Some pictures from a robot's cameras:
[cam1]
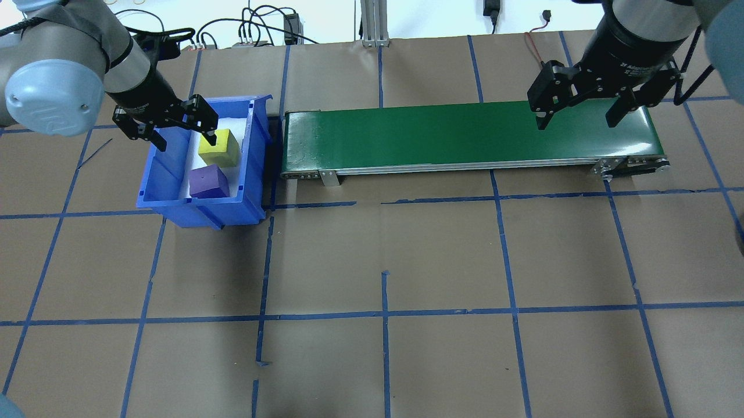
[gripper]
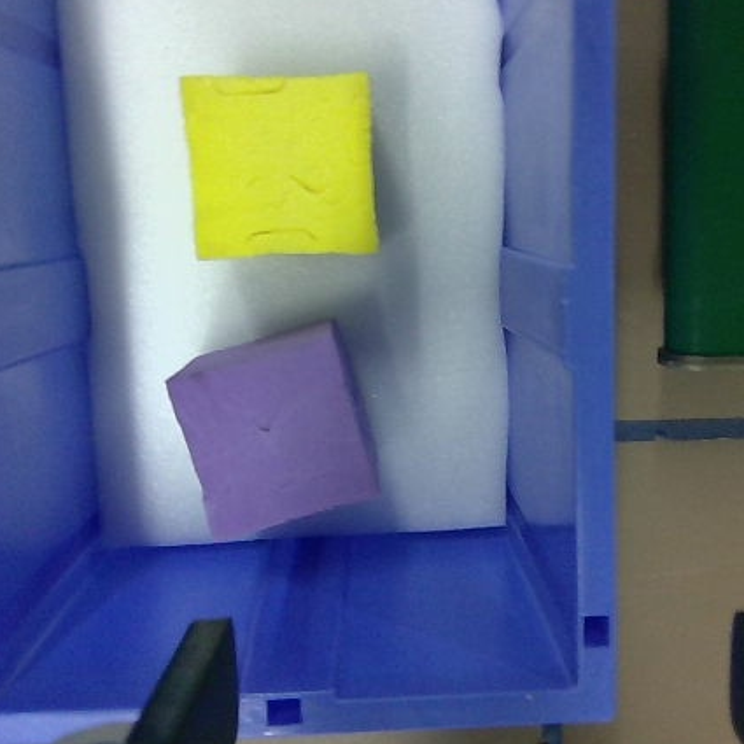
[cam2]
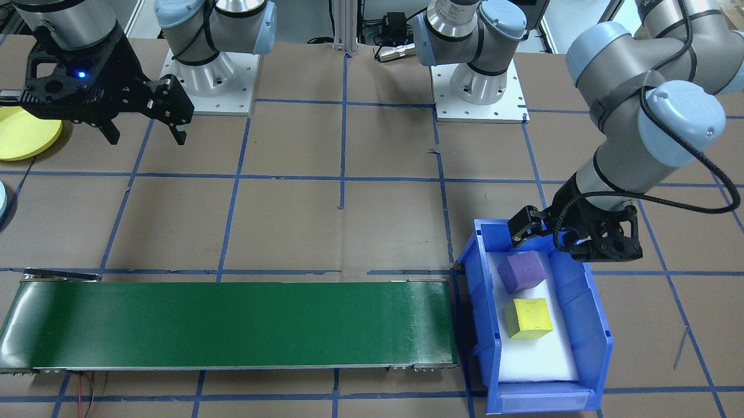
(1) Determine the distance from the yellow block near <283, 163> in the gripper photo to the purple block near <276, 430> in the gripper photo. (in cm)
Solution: 8.8 cm
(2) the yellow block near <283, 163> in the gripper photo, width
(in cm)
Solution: 5.7 cm
